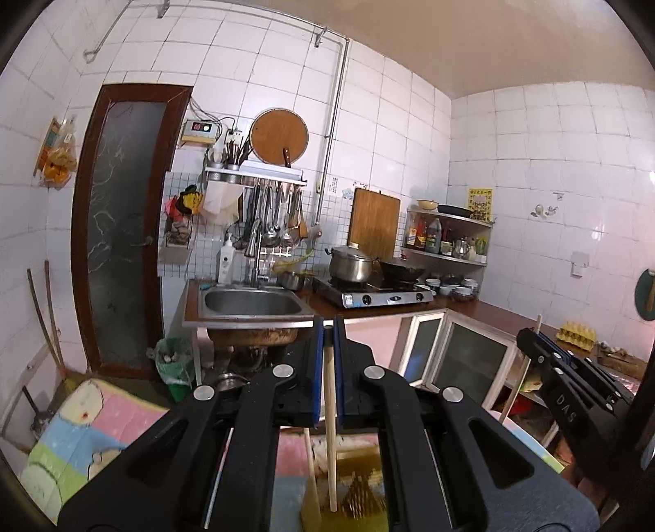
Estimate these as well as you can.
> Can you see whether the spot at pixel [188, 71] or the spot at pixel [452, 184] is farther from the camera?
The spot at pixel [452, 184] is farther.
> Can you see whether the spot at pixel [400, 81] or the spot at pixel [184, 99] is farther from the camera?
The spot at pixel [400, 81] is farther.
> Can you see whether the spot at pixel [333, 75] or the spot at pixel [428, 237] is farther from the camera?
The spot at pixel [428, 237] is farther.
